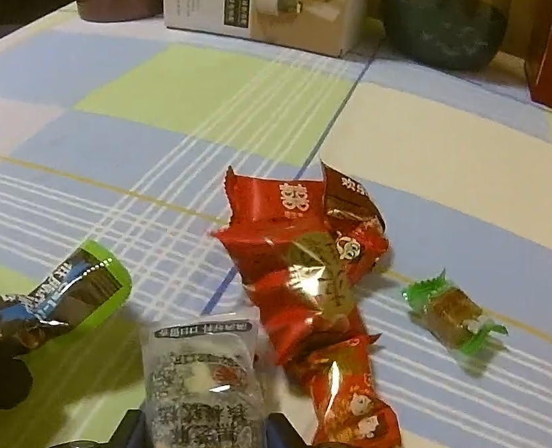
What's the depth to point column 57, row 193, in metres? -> Roughly 0.264 m.
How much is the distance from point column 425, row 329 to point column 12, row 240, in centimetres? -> Roughly 20.5 cm.
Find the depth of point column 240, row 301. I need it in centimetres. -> Roughly 21.3 cm.
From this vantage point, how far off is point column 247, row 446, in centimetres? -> Roughly 12.3 cm.
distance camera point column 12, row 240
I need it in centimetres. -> Roughly 23.2 cm.
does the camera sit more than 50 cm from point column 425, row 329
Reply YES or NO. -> NO.
